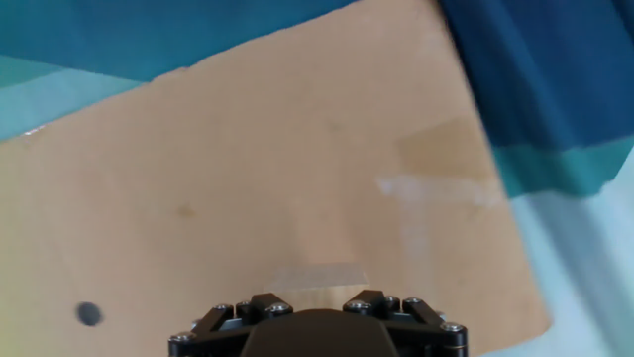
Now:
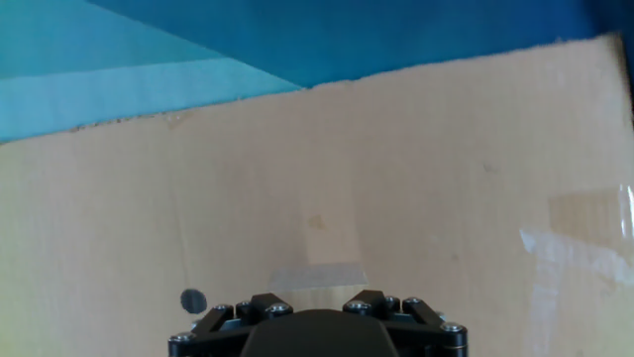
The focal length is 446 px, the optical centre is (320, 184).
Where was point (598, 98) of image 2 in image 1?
[421, 37]
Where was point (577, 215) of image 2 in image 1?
[426, 152]
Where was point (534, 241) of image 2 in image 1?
[392, 185]
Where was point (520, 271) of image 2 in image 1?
[386, 216]
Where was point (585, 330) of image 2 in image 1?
[460, 260]
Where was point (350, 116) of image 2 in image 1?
[195, 101]
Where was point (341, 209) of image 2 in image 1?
[207, 194]
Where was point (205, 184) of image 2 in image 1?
[72, 197]
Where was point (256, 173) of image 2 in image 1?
[117, 175]
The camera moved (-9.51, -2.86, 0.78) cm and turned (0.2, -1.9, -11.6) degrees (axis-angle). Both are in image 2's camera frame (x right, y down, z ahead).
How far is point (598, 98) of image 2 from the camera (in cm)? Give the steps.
In image 1: (421, 37)
Lens distortion: small
Without the rotation = (421, 37) rotated by (-0.2, 1.9, 11.6) degrees = (464, 62)
Shift in x = 464 - 598 = -134 px
Pixels from centre = 464 - 320 = 144 px
Depth = (focal length * move right - pixels from centre * move ahead) / shift = (446 * (-9.51) - 144 * 0.78) / (-134) = (-4241.46 - 112.32) / (-134) = -4353.78 / (-134) = 32.5 cm
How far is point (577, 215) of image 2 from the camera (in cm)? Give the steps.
In image 1: (426, 152)
Lens distortion: small
Without the rotation = (426, 152) rotated by (-0.2, 1.9, 11.6) degrees = (446, 177)
Shift in x = 446 - 577 = -131 px
Pixels from centre = 446 - 320 = 126 px
Depth = (focal length * move right - pixels from centre * move ahead) / shift = (446 * (-9.51) - 126 * 0.78) / (-131) = (-4241.46 - 98.28) / (-131) = -4339.74 / (-131) = 33.1 cm
